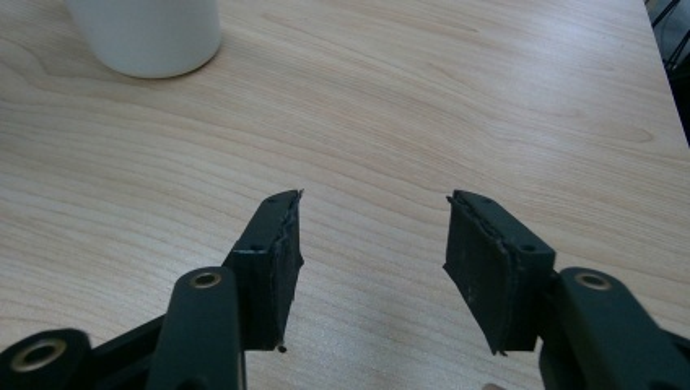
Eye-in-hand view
- Find the distance between the surface at (415, 320) and the camera. [millimeters]
- 132 mm
- What distance is the surface at (21, 233) from the camera at in millimeters?
- 136 mm
- Which is closer: the surface at (427, 257), the surface at (46, 69)?
- the surface at (427, 257)
